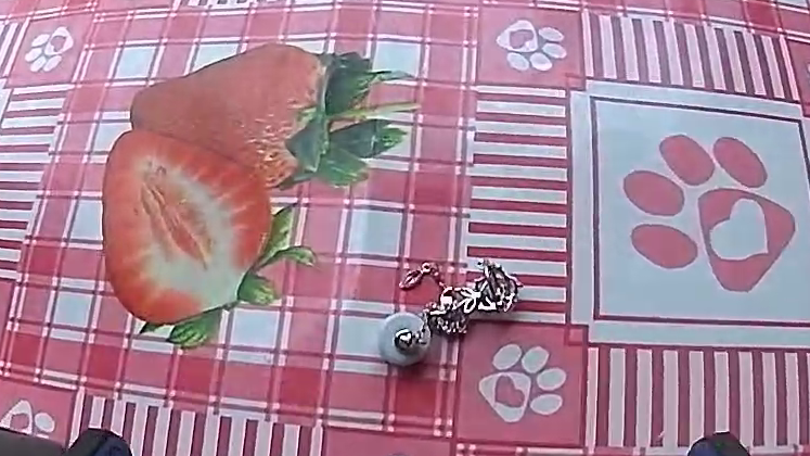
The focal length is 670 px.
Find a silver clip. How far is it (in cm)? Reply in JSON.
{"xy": [487, 292], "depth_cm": 15.8}
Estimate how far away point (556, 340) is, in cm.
15.6
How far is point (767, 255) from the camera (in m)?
0.159
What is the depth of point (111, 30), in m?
0.200
